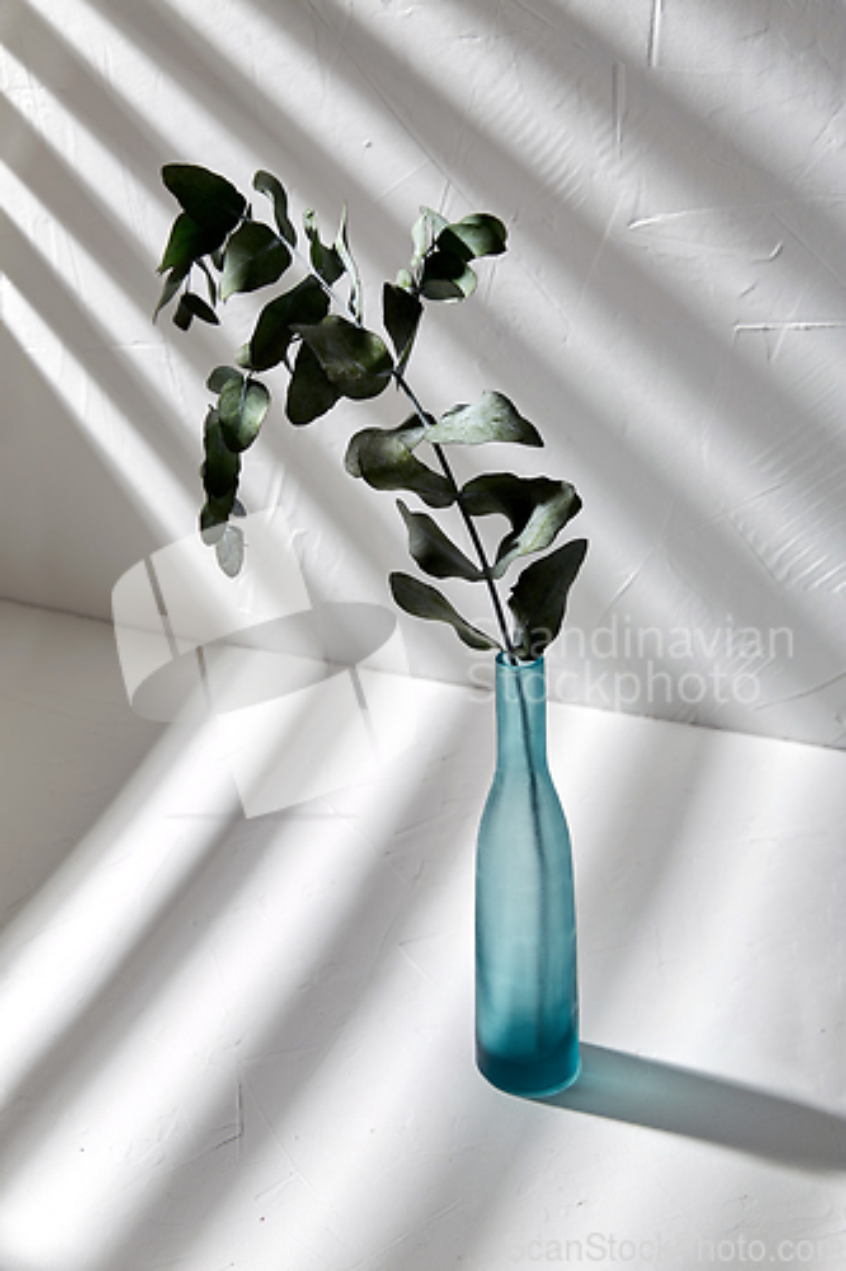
- depth from camera for the green leaf seen at column 544, row 598
[centimetres] A rough figure will do. Digits only.
= 115
- What's the distance to the eucalyptus branch seen at column 364, row 377 from the camera position (centimetres)? A rough figure will do. Digits only.
= 106
- Let me know the depth of the vase base seen at column 529, row 1076. [centimetres] A rough figure will do. Digits only.
= 126
- How far away does the stem seen at column 466, row 517 sit from the point where this was shot (centimetres)? A rough figure will do. Digits only.
= 113
- Tell me how far it is between the teal bottle-shaped vase seen at column 527, row 903 and the green leaf seen at column 544, row 598. [centimetres] A rough figure will do. Digits only.
= 19
- Along the viewing direction, how far away is the spot at pixel column 1, row 835 (centimetres)? A rough figure will do. Digits only.
= 159
- If I'm looking through this camera, how far away is the vase neck seen at column 519, row 715 (centimetres)? A rough figure will do. Digits only.
= 117
- In this picture, how far from the camera is the spot at pixel column 735, row 184 (centimetres)? A rough figure will do. Digits only.
= 152
